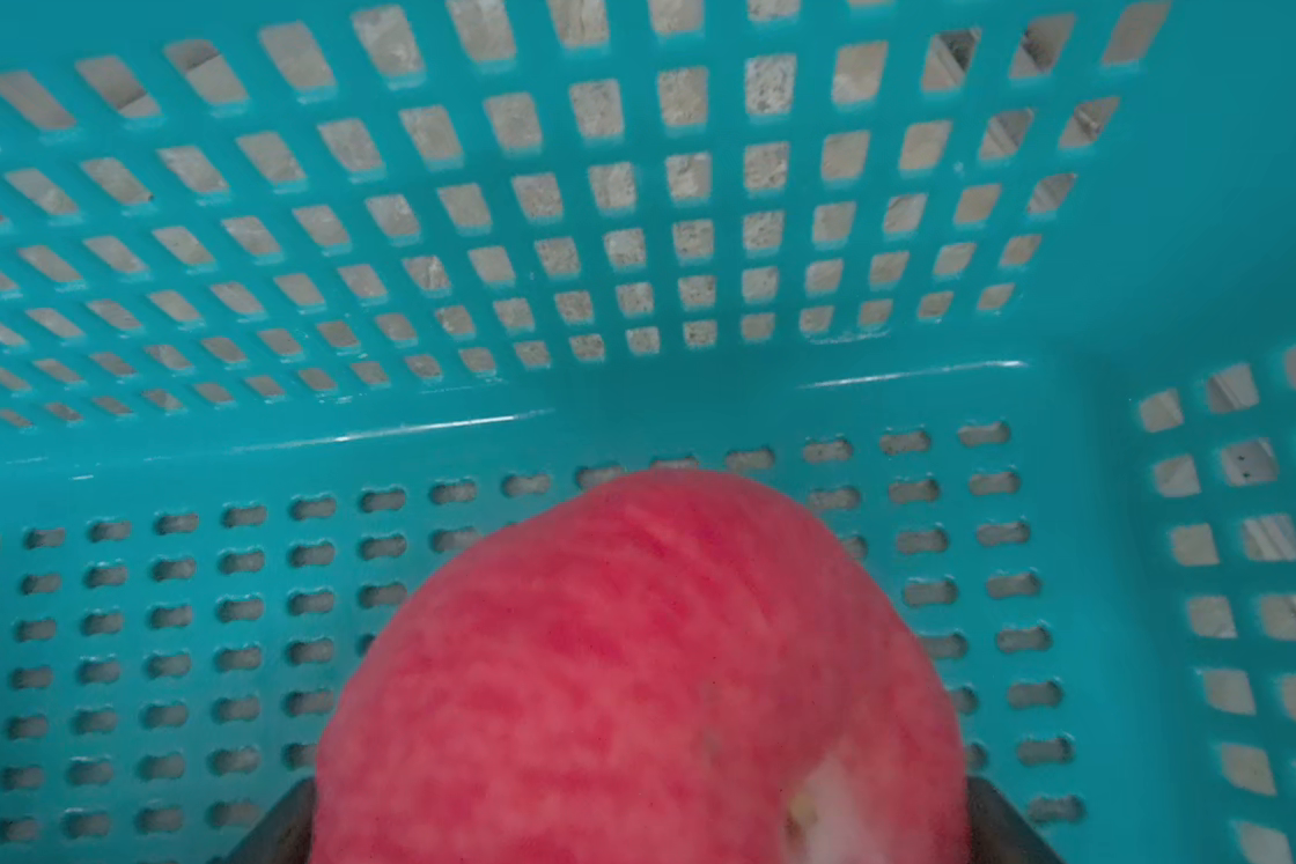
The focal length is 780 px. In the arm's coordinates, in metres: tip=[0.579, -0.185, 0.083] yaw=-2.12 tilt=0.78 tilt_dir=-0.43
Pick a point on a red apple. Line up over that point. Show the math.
Red apple: at (639, 736)
Going straight down, the gripper lands at: (641, 800)
Offset right in the picture ≈ 0.003 m
Offset up in the picture ≈ 0.010 m
Picture right, in the arm's axes = (cos(yaw), sin(yaw)) = (cos(-2.12), sin(-2.12)) = (-0.522, -0.853)
Picture up, in the arm's axes = (-sin(yaw), cos(yaw)) = (0.853, -0.522)
Move = offset right × picture right + offset up × picture up = 0.003 × (-0.522, -0.853) + 0.010 × (0.853, -0.522) = (0.007, -0.008) m
New position = tip + move = (0.579, -0.185) + (0.007, -0.008) = (0.586, -0.193) m
Distance to move = √(0.007² + (-0.008)²) = 0.011 m
Already lined up (within 0.02 m)? 0.011 < 0.02, so yes
